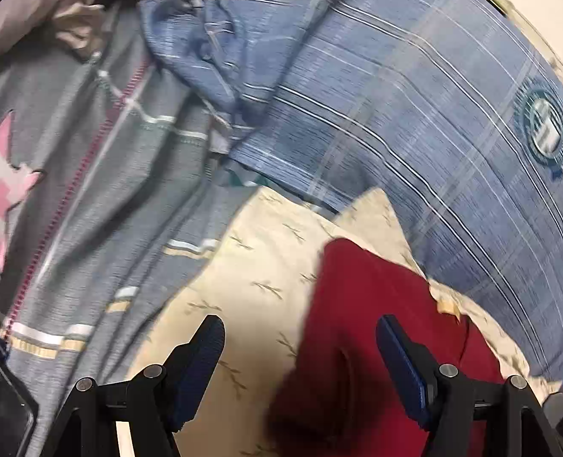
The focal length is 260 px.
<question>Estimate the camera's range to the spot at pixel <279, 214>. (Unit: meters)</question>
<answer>The depth is 0.272 meters.</answer>
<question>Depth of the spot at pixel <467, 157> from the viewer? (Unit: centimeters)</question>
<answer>Roughly 26.2 centimeters from the viewpoint.</answer>
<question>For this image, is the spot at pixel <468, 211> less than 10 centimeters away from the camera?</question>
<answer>no</answer>
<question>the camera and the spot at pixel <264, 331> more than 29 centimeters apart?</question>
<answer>no</answer>
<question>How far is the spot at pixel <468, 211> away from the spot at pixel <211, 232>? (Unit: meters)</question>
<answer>Around 0.309 meters, point to point.</answer>
